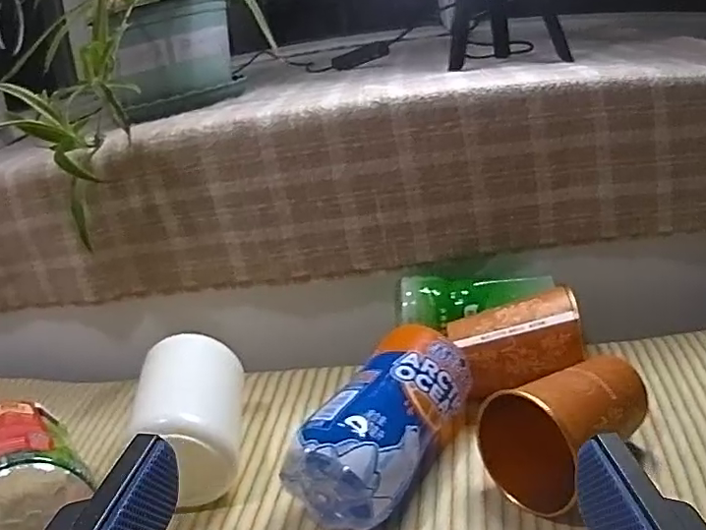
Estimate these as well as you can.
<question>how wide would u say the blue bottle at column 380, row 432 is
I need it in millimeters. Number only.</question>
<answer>63</answer>
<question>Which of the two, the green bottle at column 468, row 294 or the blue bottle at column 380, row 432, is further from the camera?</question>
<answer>green bottle</answer>
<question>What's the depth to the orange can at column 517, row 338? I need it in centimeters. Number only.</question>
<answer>36.8</answer>
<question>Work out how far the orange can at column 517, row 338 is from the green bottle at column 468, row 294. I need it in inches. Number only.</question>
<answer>2.9</answer>
